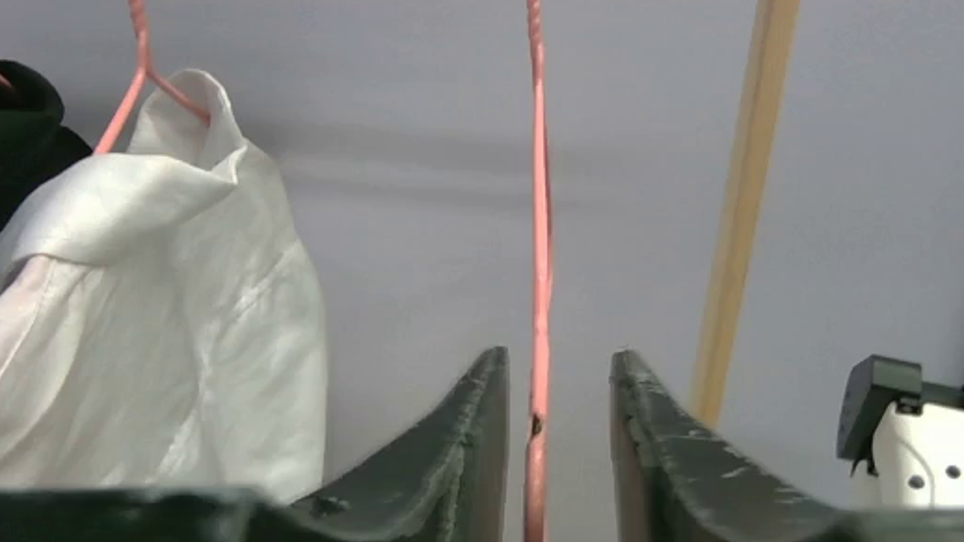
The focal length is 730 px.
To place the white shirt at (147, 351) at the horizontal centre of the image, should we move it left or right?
right

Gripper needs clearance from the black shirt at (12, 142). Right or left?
right

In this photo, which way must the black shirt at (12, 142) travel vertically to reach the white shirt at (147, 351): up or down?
down

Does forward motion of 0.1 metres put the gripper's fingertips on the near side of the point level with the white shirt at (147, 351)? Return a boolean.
false

